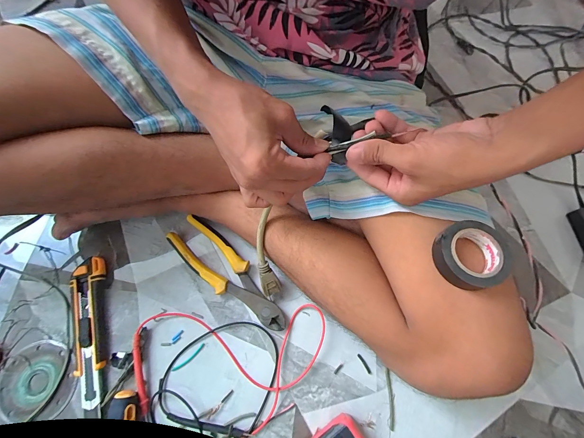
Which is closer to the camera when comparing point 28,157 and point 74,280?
point 28,157

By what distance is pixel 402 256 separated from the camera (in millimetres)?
269

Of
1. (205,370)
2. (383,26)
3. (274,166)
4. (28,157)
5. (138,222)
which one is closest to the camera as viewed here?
(274,166)

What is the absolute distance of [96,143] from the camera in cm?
27.9

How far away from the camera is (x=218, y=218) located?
0.377m

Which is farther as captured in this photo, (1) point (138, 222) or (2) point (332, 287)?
(1) point (138, 222)

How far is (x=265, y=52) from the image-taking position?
0.306 m

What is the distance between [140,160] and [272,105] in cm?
16.5

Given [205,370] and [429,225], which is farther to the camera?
[205,370]

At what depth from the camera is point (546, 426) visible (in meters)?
0.336

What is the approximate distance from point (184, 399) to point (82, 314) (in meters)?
0.167

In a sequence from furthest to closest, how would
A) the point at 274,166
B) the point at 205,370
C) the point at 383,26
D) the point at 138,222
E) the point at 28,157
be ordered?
the point at 138,222 → the point at 205,370 → the point at 383,26 → the point at 28,157 → the point at 274,166

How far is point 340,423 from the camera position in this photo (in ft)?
1.019

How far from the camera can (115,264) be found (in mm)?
386

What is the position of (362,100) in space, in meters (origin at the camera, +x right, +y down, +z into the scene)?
(0.079, -0.131, 0.308)

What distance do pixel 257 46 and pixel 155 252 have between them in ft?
0.980

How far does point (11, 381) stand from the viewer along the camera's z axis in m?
0.334

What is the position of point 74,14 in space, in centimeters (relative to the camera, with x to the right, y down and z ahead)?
(-23.0, -21.7, 29.4)

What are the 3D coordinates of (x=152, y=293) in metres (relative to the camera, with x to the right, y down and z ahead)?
(-0.187, 0.100, 0.372)

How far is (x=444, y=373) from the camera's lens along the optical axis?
25.0 cm

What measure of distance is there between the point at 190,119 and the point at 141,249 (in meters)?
0.195

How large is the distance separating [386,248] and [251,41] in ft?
0.873

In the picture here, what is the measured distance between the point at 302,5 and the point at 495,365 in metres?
0.378
